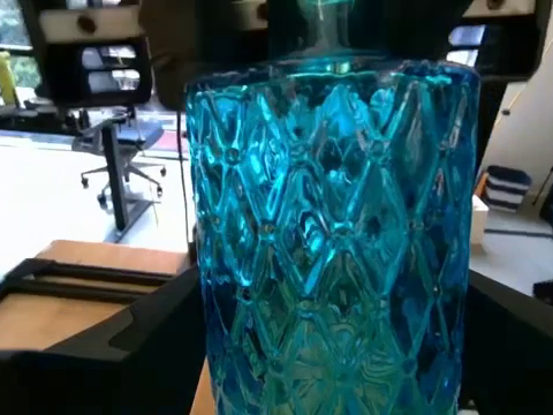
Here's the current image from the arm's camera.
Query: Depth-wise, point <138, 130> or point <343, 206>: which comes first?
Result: point <343, 206>
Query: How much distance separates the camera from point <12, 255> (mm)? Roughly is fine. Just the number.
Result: 2074
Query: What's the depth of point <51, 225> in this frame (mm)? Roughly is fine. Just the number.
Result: 2357
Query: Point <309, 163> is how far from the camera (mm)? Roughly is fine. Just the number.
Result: 67
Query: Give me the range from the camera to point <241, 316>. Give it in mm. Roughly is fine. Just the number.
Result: 78
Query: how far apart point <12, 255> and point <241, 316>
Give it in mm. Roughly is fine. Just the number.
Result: 2471
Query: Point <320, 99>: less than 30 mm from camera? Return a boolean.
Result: False
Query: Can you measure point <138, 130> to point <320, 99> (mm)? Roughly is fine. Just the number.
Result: 2488
